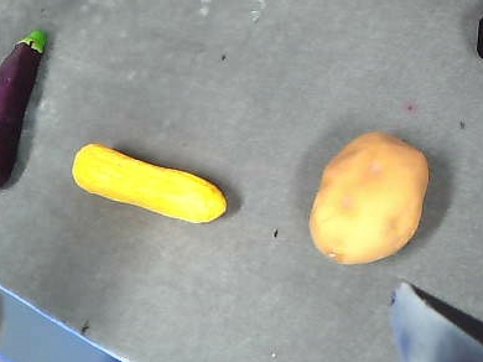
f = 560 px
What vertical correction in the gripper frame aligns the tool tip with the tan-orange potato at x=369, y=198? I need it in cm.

Move the gripper 5.4 cm down.

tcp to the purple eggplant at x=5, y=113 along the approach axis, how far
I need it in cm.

The purple eggplant at x=5, y=113 is 36.8 cm ahead.

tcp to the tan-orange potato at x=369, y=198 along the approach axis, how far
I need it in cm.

The tan-orange potato at x=369, y=198 is 18.9 cm ahead.

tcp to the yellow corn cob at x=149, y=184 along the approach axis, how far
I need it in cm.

The yellow corn cob at x=149, y=184 is 26.9 cm ahead.

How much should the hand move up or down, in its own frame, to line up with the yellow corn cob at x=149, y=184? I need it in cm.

The up/down move of the end effector in its own frame that lines it up with the yellow corn cob at x=149, y=184 is 7.6 cm down.

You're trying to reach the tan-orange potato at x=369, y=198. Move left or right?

Right, that's it.

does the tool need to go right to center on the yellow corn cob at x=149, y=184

No.

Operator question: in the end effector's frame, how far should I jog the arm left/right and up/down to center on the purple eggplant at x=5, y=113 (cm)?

It's 17.0 cm left and 4.7 cm down in the gripper's frame.

